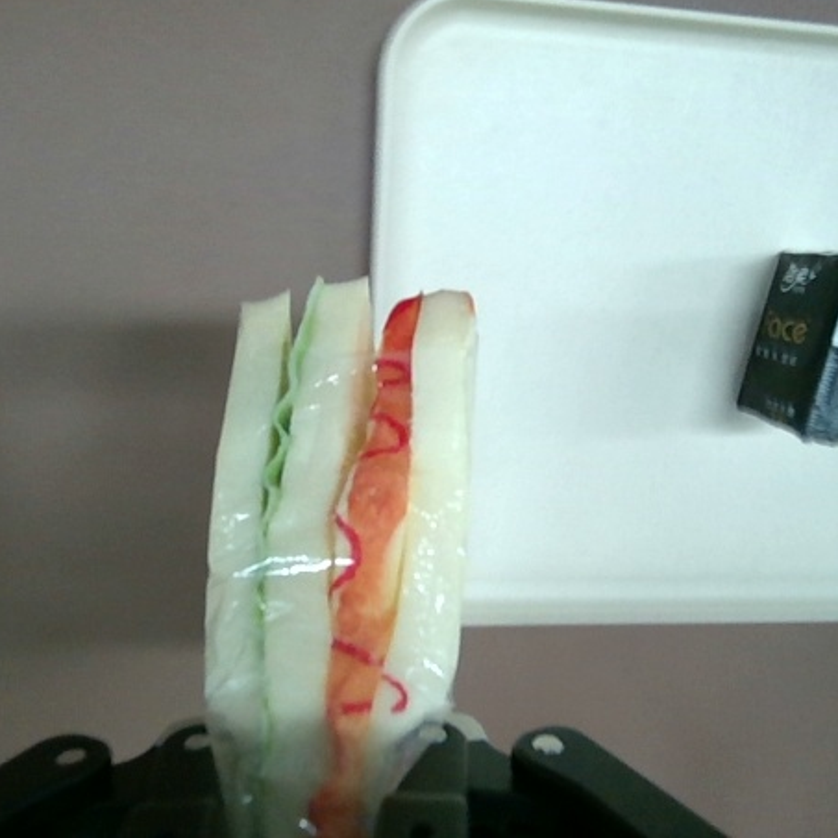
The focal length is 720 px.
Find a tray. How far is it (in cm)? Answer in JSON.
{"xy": [602, 167], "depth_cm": 31.1}
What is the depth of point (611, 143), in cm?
30.9
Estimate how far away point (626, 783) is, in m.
0.095
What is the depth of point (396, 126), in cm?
29.7
